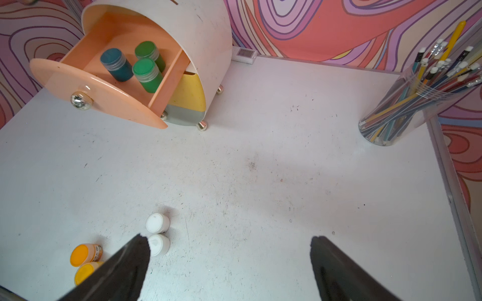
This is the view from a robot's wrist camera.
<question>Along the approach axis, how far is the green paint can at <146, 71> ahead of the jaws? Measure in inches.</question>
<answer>Around 7.9 in forward.</answer>
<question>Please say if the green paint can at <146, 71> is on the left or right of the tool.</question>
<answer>The green paint can at <146, 71>? left.</answer>
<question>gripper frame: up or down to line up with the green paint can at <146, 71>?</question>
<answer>Go up.</answer>
